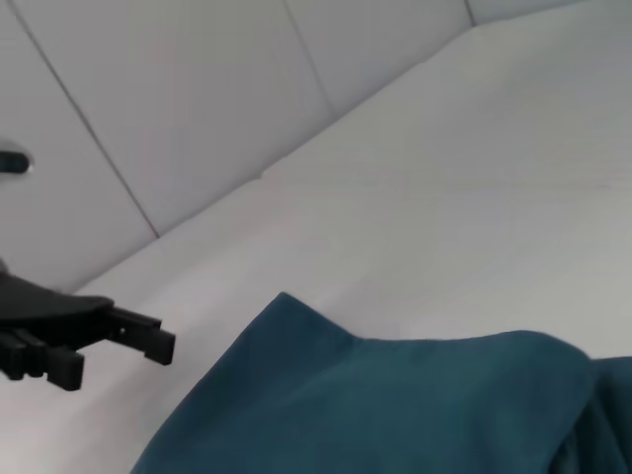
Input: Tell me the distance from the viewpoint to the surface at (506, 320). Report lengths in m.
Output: around 0.392 metres
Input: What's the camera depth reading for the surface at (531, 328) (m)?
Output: around 0.374 metres
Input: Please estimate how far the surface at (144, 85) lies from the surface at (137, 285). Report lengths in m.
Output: around 0.297 metres
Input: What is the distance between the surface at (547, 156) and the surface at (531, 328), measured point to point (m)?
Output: around 0.254 metres
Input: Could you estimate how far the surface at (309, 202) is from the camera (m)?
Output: around 0.746 metres
